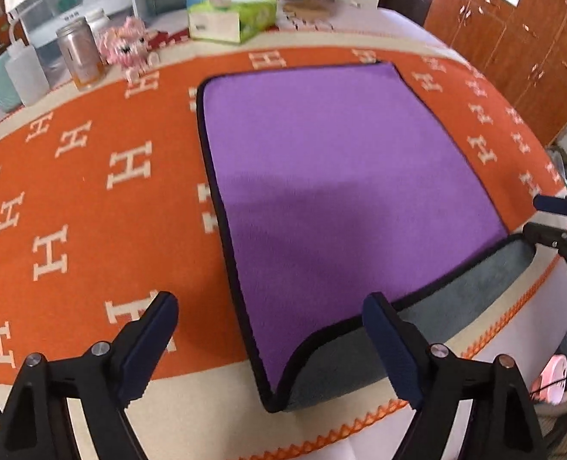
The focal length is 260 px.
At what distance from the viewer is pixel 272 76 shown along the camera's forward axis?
0.280 m

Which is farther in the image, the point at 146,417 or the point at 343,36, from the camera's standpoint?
the point at 343,36

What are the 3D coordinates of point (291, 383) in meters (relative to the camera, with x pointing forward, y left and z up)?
(0.124, -0.006, -0.082)

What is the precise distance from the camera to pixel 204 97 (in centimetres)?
25.2

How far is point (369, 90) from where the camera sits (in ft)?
0.951

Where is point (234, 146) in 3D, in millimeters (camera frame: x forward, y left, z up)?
(224, 43, 74)

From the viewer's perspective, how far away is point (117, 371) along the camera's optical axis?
57mm

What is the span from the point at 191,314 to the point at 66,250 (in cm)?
13.0

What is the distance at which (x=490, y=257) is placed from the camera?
0.613ft

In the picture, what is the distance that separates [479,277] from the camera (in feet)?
0.594

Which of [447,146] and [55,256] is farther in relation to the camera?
[447,146]

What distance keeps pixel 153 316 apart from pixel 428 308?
18.0cm

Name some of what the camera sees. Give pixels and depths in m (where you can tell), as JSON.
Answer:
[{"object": "grey underside", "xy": [440, 320], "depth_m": 0.166}, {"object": "orange tablecloth", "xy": [67, 191], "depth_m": 0.194}, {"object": "silver lid", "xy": [71, 26]}]

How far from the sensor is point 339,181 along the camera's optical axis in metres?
0.220

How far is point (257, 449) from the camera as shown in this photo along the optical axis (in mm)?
128

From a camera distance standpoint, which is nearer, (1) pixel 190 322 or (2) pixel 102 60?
(1) pixel 190 322

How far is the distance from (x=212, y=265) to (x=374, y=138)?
20.0 centimetres

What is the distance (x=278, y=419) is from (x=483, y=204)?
287 millimetres
